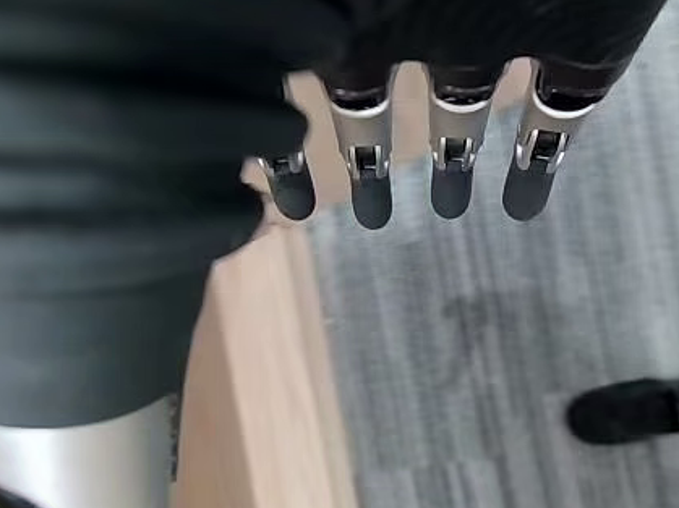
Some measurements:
**Question:** Give me the range from the camera to the point at x=653, y=167. Round it.
**Answer:** 22 in

**Question:** Give the 3D distance separating the point at x=598, y=167 and the point at x=631, y=436. Round it.
**Answer:** 12 in

**Question:** Which is the far one, the point at x=631, y=436 or the point at x=371, y=54?
**Answer:** the point at x=631, y=436

**Question:** From the camera, how far is the point at x=211, y=23? Round it.
**Answer:** 2 in

**Question:** Between the point at x=532, y=135 and the point at x=598, y=167, how much farther out is the latter? Round it.
**Answer:** 17 in

**Question:** Roughly how far is the point at x=211, y=23 from the point at x=371, y=54 in the actual scene? Round it.
**Answer:** 2 in

**Question:** Distance between the point at x=464, y=316 and the point at x=653, y=167 please
Round it.
**Answer:** 10 in

**Question:** Range to the point at x=464, y=316? Round it.
**Answer:** 24 in

